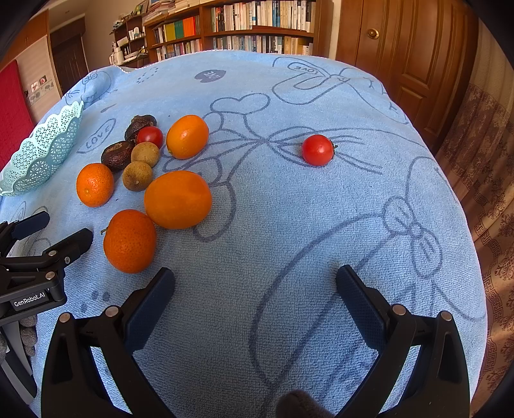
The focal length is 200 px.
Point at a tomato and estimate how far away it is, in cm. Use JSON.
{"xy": [318, 148], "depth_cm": 14.9}
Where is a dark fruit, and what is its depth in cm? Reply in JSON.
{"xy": [116, 154], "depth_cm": 15.3}
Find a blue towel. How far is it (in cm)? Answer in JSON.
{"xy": [256, 322], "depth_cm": 9.4}
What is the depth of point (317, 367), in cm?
7.7
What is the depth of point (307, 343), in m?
0.086
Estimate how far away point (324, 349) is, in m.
0.082
